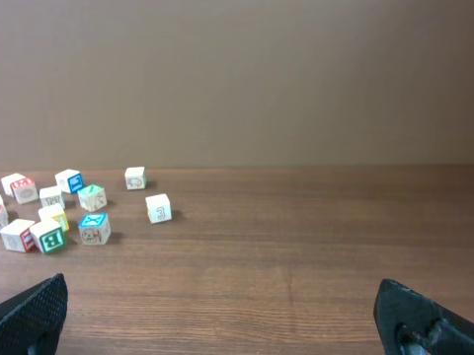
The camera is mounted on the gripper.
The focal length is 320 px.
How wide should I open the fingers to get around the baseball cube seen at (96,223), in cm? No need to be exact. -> About 4 cm across.
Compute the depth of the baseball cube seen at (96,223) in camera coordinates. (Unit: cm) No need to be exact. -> Its depth is about 41 cm.
